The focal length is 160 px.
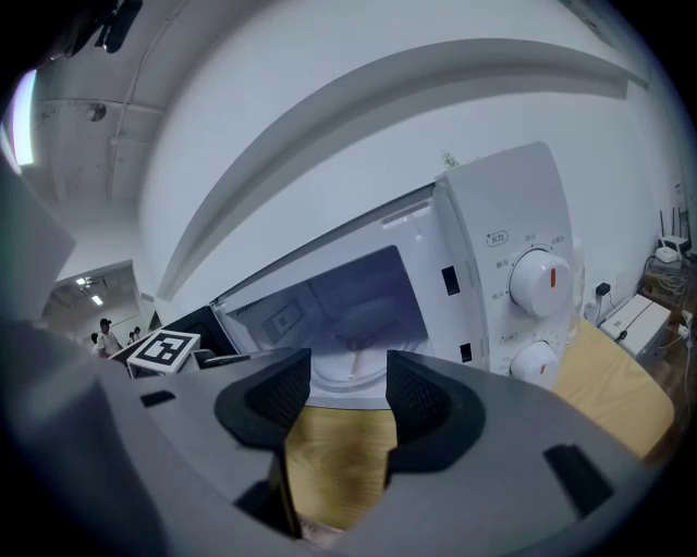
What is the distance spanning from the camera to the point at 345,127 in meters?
0.50

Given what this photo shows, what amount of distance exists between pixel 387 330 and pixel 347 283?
0.581 ft

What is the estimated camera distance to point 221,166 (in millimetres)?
536

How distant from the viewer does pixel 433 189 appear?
10.1cm

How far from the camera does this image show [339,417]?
214mm

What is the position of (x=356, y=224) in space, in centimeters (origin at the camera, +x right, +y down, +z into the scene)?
(0.8, -4.0, 12.9)

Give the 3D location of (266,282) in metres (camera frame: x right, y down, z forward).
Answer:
(-0.094, 0.009, 0.179)

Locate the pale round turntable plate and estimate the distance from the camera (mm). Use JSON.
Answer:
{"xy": [352, 368], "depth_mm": 264}

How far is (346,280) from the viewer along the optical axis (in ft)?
1.48

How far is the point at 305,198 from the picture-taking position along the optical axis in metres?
0.63

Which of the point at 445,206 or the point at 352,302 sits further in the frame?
the point at 352,302

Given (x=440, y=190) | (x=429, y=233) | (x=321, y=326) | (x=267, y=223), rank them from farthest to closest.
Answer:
(x=267, y=223) > (x=321, y=326) > (x=429, y=233) > (x=440, y=190)

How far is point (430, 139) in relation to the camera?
1.404 feet

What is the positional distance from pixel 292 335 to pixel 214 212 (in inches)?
35.81

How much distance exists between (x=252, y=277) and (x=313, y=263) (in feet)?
0.30

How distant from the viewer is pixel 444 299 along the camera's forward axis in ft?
0.41

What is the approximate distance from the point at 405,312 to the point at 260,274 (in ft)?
0.97

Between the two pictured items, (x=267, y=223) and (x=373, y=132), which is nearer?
(x=373, y=132)
